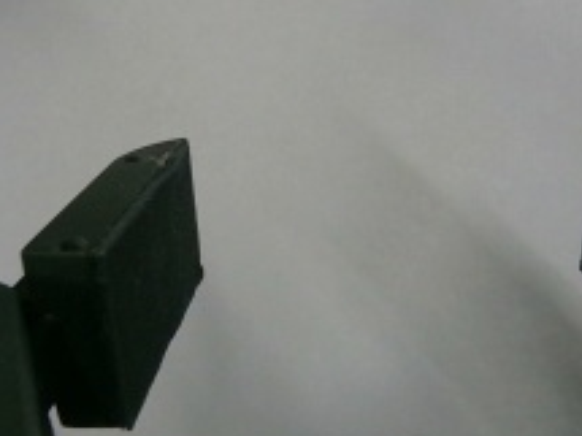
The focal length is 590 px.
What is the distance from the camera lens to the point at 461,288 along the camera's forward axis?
0.428 ft

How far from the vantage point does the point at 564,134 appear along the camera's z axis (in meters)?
0.14

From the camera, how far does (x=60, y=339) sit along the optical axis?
77mm

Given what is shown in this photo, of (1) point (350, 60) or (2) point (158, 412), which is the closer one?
(2) point (158, 412)

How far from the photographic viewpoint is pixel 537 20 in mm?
152

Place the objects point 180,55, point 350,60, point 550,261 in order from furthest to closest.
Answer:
point 180,55 → point 350,60 → point 550,261

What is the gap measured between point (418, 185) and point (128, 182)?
0.08 meters

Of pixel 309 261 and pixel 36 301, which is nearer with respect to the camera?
pixel 36 301

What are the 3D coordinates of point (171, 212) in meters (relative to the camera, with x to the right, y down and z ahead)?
(-0.018, -0.001, 0.095)

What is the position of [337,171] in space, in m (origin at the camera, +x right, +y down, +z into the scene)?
(0.012, -0.012, 0.154)

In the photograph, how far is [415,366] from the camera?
127mm

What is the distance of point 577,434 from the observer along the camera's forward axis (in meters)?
0.11

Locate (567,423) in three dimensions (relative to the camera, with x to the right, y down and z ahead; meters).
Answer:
(0.054, 0.040, 0.112)

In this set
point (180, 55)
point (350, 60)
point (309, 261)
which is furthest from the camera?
point (180, 55)

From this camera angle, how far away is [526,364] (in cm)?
11.9

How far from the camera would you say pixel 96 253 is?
0.07 meters

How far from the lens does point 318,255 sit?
14.6cm

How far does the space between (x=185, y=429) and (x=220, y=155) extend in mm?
73

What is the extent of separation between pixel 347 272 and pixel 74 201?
0.239 feet

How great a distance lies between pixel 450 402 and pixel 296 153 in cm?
7.6

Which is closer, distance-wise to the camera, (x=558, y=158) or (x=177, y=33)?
(x=558, y=158)

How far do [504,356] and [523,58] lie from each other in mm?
79

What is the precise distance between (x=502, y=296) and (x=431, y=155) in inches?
1.58
